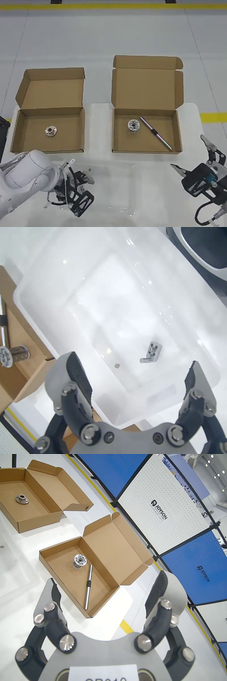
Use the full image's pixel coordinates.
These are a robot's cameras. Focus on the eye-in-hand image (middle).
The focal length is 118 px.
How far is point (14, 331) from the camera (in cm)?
30.8
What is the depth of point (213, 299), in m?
0.20
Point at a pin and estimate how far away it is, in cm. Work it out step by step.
Pixel: (152, 352)
Endpoints: (146, 363), (159, 343)
Size in pixels = √((159 - 146)² + (363 - 343)²) = 24 px
Physical size ≈ 4.6 cm
Distance = focal length × physical size / size in pixels = 118 × 4.6 / 24 = 22.6 cm
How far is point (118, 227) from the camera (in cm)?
19.7
